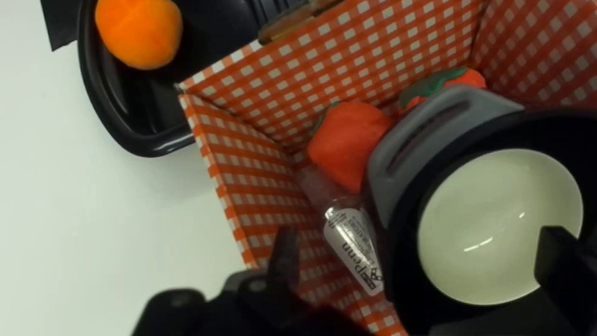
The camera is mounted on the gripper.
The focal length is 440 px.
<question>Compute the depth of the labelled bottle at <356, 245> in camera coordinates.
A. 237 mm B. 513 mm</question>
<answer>A.</answer>
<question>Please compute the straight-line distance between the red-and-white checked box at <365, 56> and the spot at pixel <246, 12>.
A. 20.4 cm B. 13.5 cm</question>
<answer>B.</answer>
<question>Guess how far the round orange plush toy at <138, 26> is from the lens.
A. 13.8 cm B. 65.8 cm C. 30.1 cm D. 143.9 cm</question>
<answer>C.</answer>
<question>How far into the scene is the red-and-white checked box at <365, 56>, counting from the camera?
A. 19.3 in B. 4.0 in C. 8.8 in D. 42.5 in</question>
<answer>C.</answer>
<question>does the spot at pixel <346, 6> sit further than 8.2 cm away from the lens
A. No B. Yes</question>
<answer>B.</answer>
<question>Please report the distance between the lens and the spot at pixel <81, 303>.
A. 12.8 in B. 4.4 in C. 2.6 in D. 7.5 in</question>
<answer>A.</answer>
